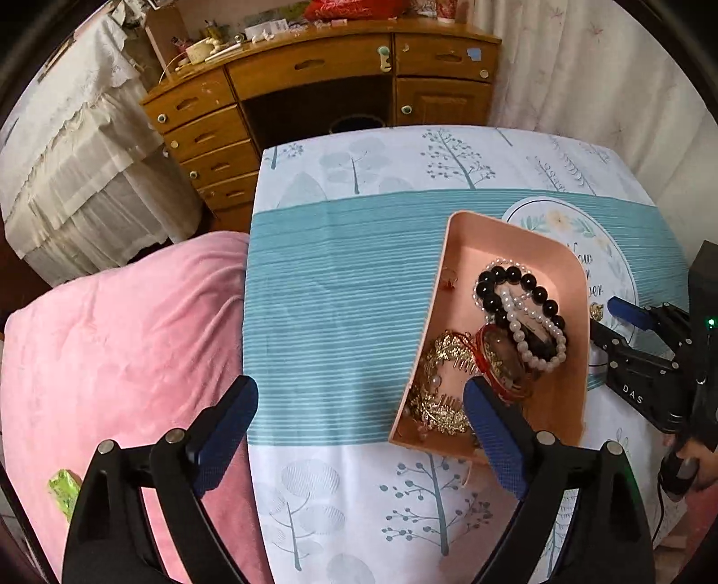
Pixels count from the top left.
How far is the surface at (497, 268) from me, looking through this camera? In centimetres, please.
20.9 centimetres

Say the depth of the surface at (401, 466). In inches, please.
6.8 inches

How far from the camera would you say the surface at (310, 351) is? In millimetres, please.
212 millimetres

